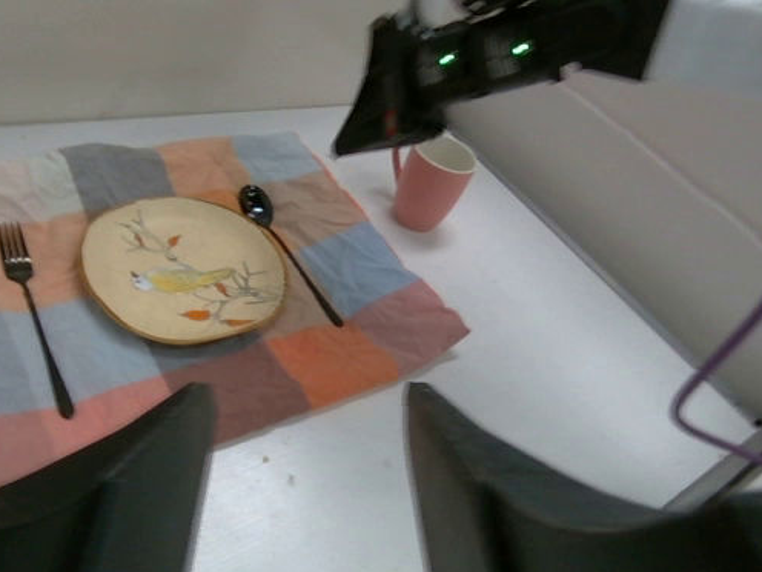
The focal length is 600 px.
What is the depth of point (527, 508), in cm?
7.1
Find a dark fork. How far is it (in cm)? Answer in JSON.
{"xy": [19, 266], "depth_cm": 53.4}
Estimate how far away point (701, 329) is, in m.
0.790
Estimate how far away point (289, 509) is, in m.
0.475
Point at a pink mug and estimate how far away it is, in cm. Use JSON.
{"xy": [435, 177], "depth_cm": 70.0}
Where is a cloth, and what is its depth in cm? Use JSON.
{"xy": [278, 372], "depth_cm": 54.8}
